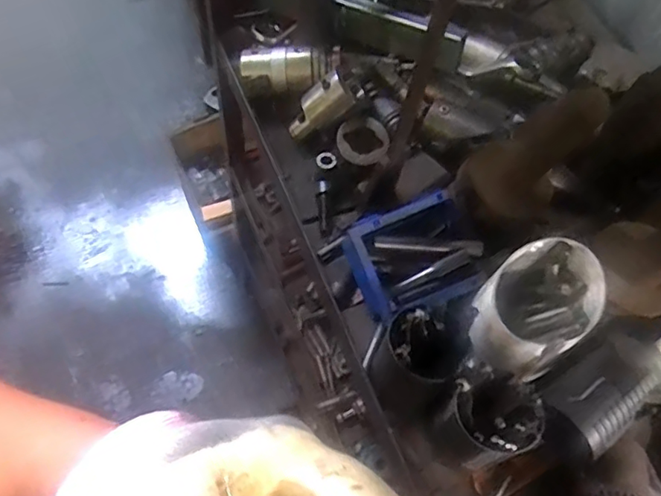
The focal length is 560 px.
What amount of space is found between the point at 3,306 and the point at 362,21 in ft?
4.379

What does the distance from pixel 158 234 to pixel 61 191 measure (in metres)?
0.363

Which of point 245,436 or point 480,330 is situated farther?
point 480,330

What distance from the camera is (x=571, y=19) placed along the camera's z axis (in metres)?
0.862

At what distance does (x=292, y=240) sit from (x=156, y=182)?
2.886 ft

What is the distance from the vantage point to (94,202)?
1.608 m

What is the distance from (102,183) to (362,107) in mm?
1176

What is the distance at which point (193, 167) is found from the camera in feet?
4.491

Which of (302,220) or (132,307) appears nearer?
(302,220)

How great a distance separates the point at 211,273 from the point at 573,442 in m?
1.196

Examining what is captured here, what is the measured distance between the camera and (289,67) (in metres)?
0.710

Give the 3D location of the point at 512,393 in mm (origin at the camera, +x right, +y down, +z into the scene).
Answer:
(155, 124, 479)

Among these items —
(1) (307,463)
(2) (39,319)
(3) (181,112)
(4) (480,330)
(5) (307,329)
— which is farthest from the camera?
(3) (181,112)

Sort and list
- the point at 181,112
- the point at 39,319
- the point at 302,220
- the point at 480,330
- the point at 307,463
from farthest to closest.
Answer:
the point at 181,112 → the point at 39,319 → the point at 302,220 → the point at 480,330 → the point at 307,463

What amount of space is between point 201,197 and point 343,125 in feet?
2.468

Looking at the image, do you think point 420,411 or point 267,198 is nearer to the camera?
point 420,411

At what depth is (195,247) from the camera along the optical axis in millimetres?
1650

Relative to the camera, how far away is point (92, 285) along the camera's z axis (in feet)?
5.130

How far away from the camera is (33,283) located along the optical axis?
60.59 inches

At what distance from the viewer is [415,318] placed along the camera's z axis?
50.8cm

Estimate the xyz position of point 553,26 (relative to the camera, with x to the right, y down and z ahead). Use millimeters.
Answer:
(347, -345, 877)

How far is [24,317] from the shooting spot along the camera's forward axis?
1.553 metres

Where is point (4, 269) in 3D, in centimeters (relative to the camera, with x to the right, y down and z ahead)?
(-91.0, 5.9, 156.9)
